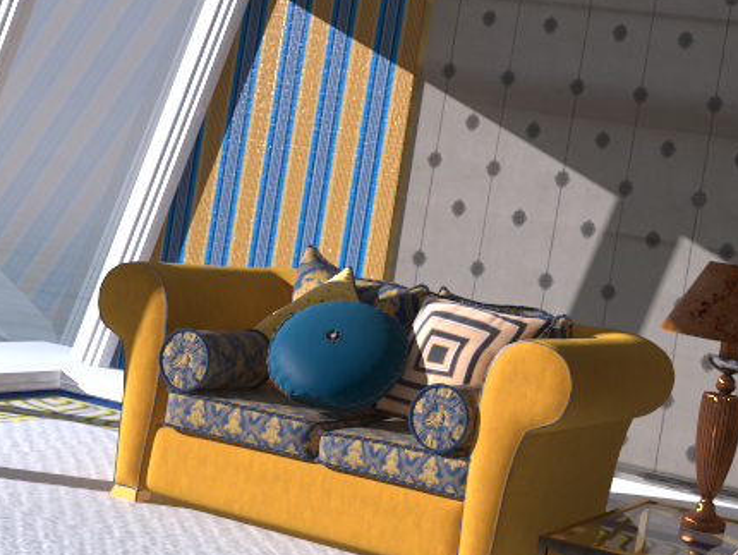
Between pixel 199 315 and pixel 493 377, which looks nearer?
pixel 493 377

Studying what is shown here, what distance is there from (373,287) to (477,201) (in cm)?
162

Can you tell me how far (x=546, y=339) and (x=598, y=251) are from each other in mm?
2125

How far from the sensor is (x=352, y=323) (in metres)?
5.20

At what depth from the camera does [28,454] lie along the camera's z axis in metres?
5.96

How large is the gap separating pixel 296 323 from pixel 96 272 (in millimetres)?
28259

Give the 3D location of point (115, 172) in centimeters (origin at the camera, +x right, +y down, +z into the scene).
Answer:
(-524, -219, 3260)

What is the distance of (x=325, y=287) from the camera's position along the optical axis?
551 cm

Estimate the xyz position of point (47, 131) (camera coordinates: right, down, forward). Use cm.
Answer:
(-640, -294, 3147)

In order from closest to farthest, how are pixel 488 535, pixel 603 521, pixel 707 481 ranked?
pixel 707 481 → pixel 488 535 → pixel 603 521

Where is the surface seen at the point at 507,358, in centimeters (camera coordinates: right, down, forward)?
(43, 25, 469)

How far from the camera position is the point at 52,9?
31.0 meters

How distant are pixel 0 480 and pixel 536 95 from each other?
9.79 ft

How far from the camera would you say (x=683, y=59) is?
21.9ft

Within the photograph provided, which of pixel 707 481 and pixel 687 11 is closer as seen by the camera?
pixel 707 481

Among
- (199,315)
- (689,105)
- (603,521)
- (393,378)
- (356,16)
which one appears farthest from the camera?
(603,521)

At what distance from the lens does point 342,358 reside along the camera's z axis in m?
5.11

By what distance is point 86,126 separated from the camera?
31939 millimetres

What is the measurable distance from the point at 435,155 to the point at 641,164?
103 cm

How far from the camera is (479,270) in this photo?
23.4 ft

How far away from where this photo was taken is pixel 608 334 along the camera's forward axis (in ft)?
17.7

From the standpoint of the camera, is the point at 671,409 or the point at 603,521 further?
the point at 603,521

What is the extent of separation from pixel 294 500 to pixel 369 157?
8.71ft
